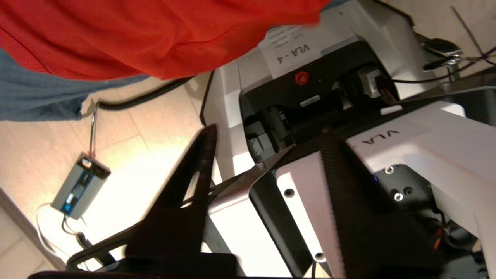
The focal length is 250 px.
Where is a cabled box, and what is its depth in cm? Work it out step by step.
Position in the image: (80, 186)
Opposite edges: (66, 178), (94, 197)
Size in the image = √((94 - 66)² + (197 - 178)²) = 34 px
Actual size ≈ 11.4 cm
Distance from the camera = focal length × actual size / size in the image = 250 × 11.4 / 34 = 83.8 cm
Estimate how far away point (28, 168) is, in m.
0.897
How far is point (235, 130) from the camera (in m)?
0.520
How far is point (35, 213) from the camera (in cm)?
98.4
